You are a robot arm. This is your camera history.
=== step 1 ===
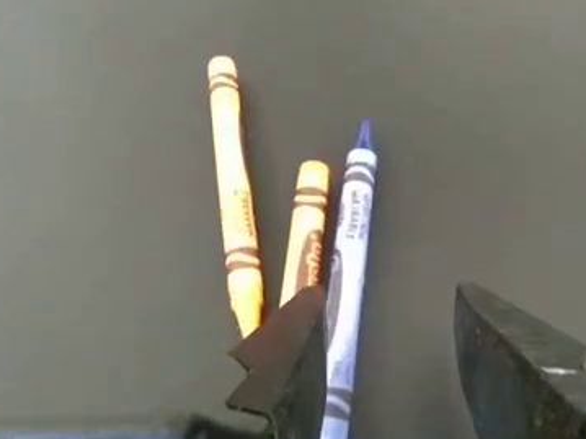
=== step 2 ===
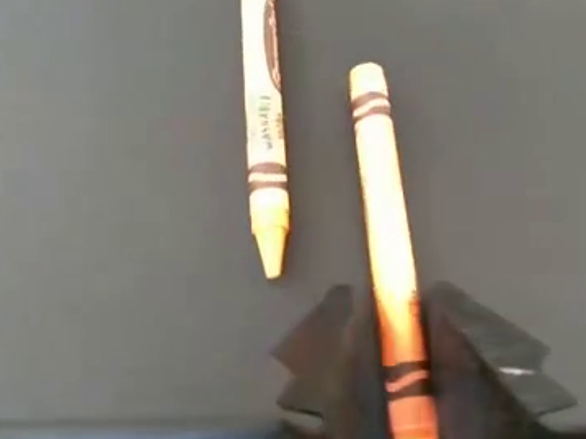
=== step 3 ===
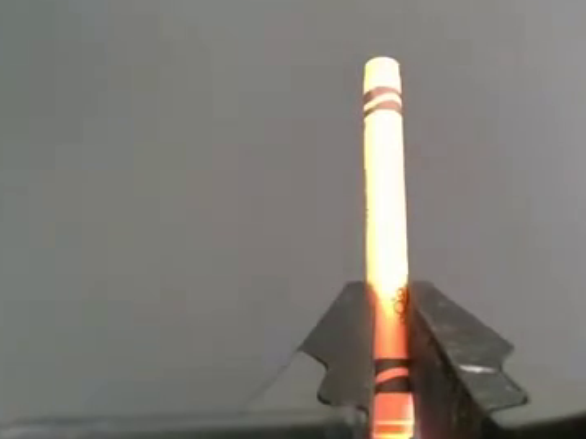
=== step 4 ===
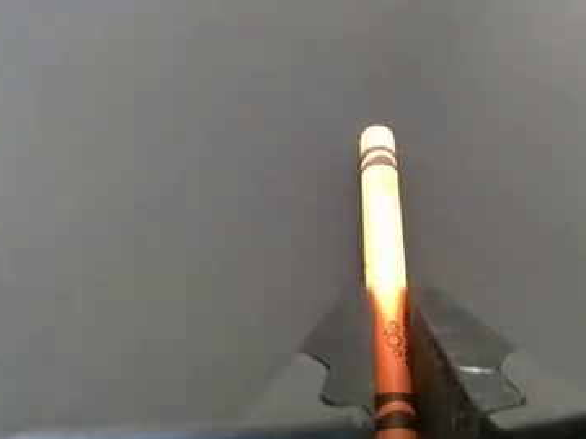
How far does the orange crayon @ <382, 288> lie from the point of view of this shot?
Depth: 4.3 inches.
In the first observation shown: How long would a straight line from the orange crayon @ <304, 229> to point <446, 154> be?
2.1 inches or so.
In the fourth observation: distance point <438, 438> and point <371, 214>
I'd say 2.1 inches.
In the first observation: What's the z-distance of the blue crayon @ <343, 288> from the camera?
It's roughly 5.1 inches from the lens.
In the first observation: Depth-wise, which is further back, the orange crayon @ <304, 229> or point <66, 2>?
My answer is point <66, 2>.
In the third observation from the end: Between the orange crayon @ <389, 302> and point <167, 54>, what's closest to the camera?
The orange crayon @ <389, 302>, I think.
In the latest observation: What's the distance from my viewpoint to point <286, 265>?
It's 5.0 inches away.
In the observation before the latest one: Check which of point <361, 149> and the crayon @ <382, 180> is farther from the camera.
It's point <361, 149>.
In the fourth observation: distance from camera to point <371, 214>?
4.7 inches, roughly.
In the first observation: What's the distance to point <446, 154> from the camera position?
Somewhere near 6.2 inches.
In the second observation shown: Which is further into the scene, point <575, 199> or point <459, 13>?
Point <459, 13>, by depth.
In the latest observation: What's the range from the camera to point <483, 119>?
That's 5.9 inches.
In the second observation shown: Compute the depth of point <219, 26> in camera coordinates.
The camera is 5.6 inches from point <219, 26>.
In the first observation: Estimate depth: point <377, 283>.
5.6 inches.
